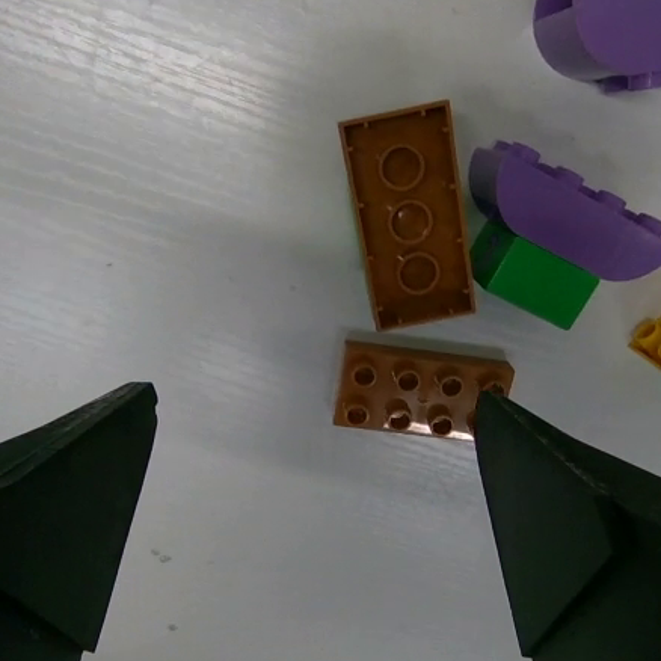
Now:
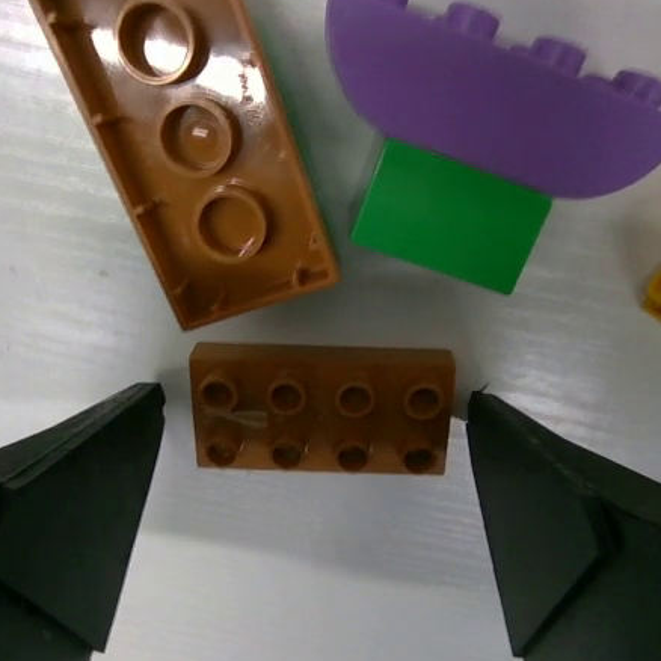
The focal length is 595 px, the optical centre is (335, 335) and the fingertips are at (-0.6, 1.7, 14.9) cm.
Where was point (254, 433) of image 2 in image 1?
[381, 404]
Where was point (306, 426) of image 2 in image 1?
[417, 402]
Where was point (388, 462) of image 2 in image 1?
[461, 431]
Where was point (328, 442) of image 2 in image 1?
[428, 415]
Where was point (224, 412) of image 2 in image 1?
[364, 389]
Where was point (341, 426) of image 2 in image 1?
[439, 404]
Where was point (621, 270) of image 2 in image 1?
[620, 322]
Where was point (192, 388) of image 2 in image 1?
[344, 371]
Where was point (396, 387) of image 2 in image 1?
[478, 382]
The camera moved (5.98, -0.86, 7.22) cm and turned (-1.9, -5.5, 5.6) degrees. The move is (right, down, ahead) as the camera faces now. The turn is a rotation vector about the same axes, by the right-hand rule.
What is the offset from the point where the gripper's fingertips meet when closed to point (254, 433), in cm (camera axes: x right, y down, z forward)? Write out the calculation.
Match in image 1: (381, 404)
Lens distortion: small
Without the rotation = (381, 404) rotated by (1.9, 5.5, -5.6) degrees = (444, 377)
Shift in x = 444 - 254 = 190 px
Pixels from centre = 444 - 335 = 109 px
Depth = (focal length * move right - pixels from centre * move ahead) / shift = (595 * 5.98 - 109 * 7.22) / 190 = (3558.1 - 786.98) / 190 = 2771.12 / 190 = 14.6 cm
Right of the camera = (x - centre x) * depth / focal length = (254 - 335) * 14.6 / 595 = -2.0 cm
Down from the camera = (y - centre y) * depth / focal length = (433 - 335) * 14.6 / 595 = 2.4 cm
From the fingertips = (right, down, depth) - fingertips = (-2.0, 2.4, 14.6) - (-0.6, 1.7, 14.9) = (-1.4, 0.7, -0.3) cm
Between the fingers? yes
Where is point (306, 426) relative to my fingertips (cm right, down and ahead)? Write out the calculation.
Match in image 1: (417, 402)
Lens distortion: small
Without the rotation = (417, 402) rotated by (1.9, 5.5, -5.6) degrees = (481, 372)
Shift in x = 481 - 306 = 175 px
Pixels from centre = 481 - 335 = 146 px
Depth = (focal length * move right - pixels from centre * move ahead) / shift = (595 * 5.98 - 146 * 7.22) / 175 = (3558.1 - 1054.12) / 175 = 2503.98 / 175 = 14.3 cm
Right of the camera = (x - centre x) * depth / focal length = (306 - 335) * 14.3 / 595 = -0.7 cm
Down from the camera = (y - centre y) * depth / focal length = (426 - 335) * 14.3 / 595 = 2.2 cm
From the fingertips = (right, down, depth) - fingertips = (-0.7, 2.2, 14.3) - (-0.6, 1.7, 14.9) = (-0.1, 0.5, -0.6) cm
Between the fingers? yes
